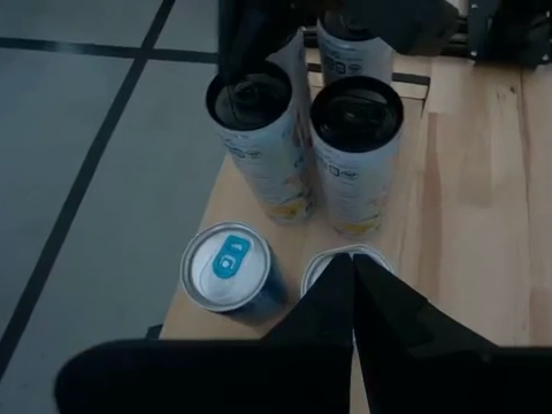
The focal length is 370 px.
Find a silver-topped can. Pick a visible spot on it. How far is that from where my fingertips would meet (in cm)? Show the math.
Where the fingertips would meet: at (361, 276), depth: about 11.0 cm
Silver-topped can: at (234, 283), depth: about 20.5 cm
Forward = object depth - fingertip depth = 20.5 - 11.0 = 9.5 cm
Right of the fingertips: about -6.1 cm
Down from the fingertips: about 2.1 cm
Straight-line distance = sqrt(forward^2 + right^2 + down^2) = sqrt(9.5^2 + (-6.1)^2 + 2.1^2) = 11.5 cm
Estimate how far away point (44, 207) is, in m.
1.534
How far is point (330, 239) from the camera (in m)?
0.351
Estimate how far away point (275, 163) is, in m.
0.253
